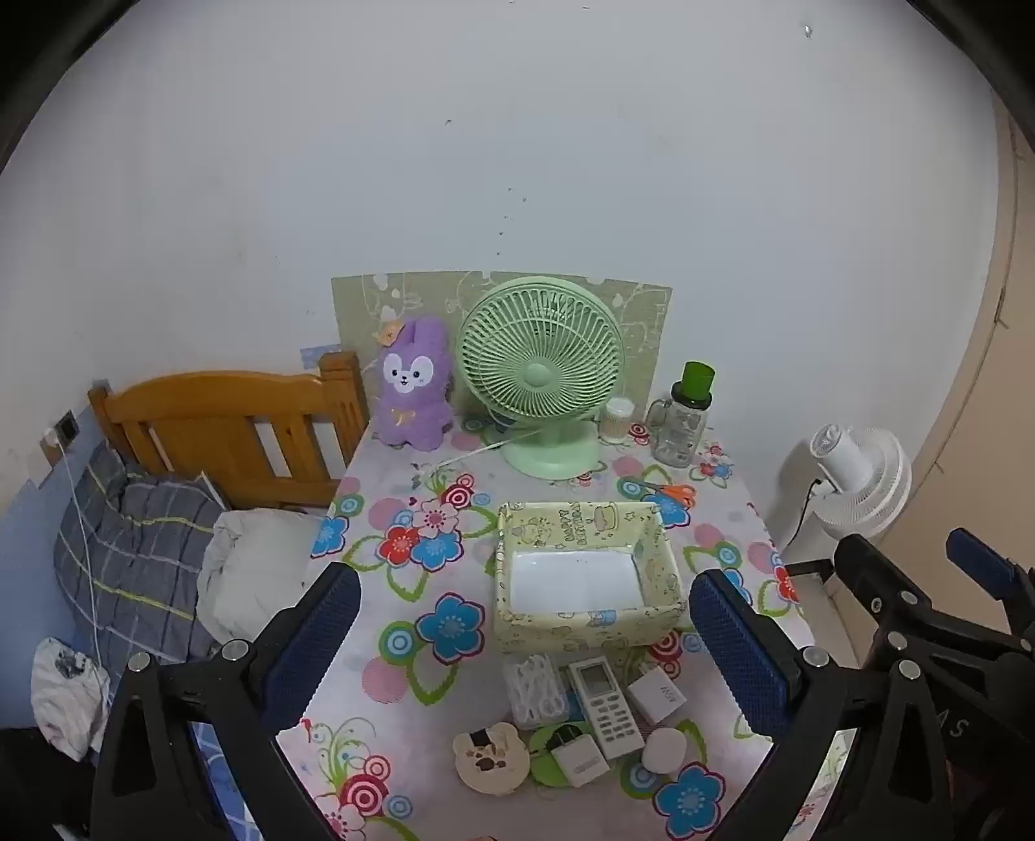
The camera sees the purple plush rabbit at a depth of 64.9 cm.
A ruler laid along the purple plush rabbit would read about 22.4 cm.
